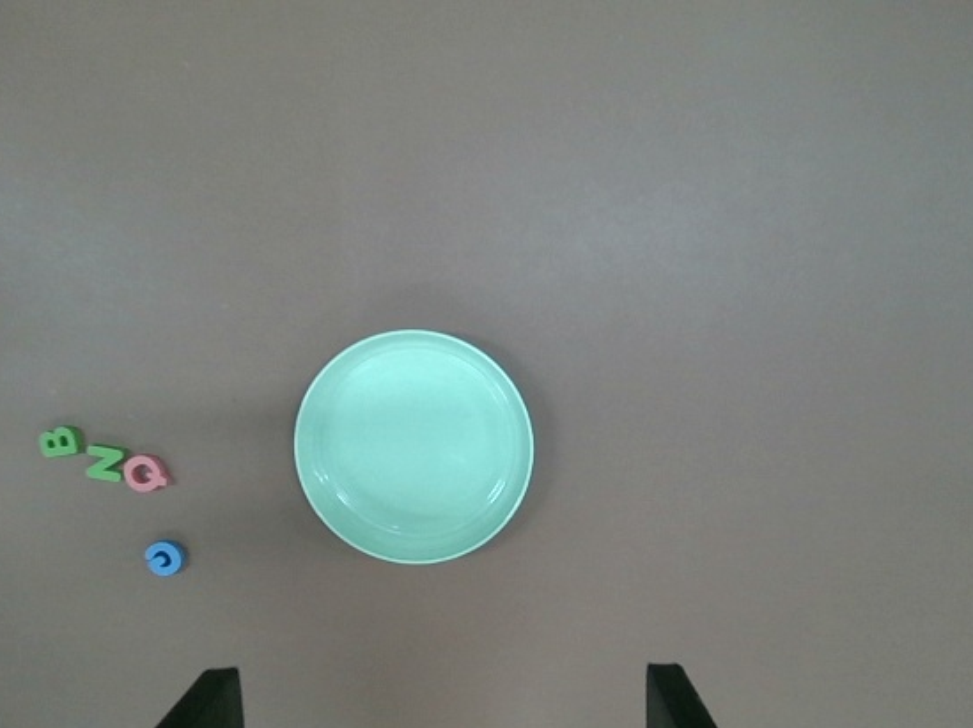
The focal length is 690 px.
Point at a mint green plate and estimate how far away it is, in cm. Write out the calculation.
Pixel: (412, 443)
Endpoints: (295, 446), (532, 446)
Size in pixels = 532 - 295 = 237 px
True size ≈ 19.6 cm
Depth = focal length × true size / size in pixels = 690 × 19.6 / 237 = 57.1 cm
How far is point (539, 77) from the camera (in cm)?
53.8
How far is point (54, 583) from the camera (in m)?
0.623
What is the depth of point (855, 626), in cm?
61.2
